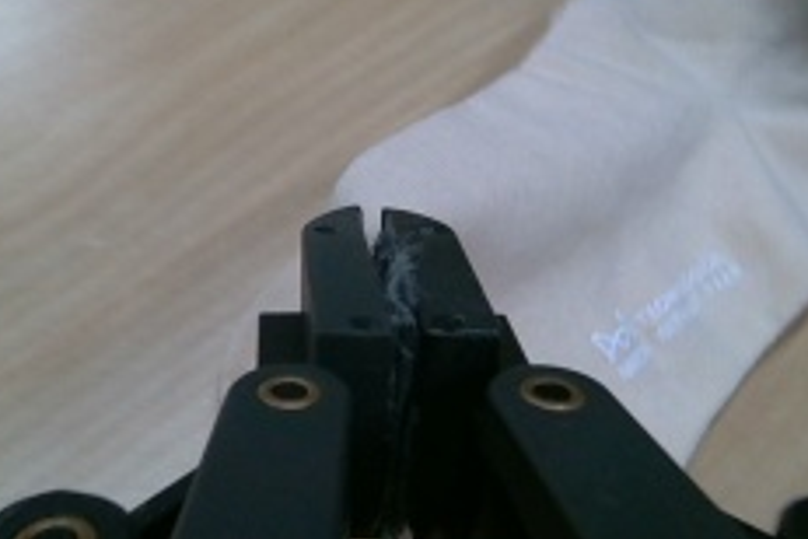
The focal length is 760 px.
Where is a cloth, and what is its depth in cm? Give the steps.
Pixel: (676, 169)
Edge pixels: (532, 53), (793, 321)
Size in pixels = sqrt((793 - 532)^2 + (321 - 53)^2) = 374 px
Physical size ≈ 8.6 cm
Distance from the camera = focal length * physical size / size in pixels = 760 * 8.6 / 374 = 17.5 cm
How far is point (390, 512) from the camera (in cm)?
8.9
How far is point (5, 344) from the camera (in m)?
0.147
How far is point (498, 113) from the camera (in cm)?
17.8
